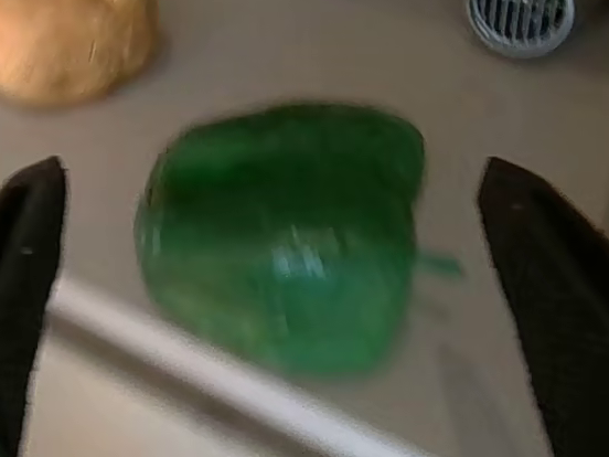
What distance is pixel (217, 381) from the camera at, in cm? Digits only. 20.5
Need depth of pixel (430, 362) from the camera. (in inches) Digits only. 8.1
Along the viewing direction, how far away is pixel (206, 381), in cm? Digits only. 20.6
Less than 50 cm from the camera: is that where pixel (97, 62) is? Yes.
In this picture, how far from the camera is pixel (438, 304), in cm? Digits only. 22.2
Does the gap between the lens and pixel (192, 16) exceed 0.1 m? Yes.
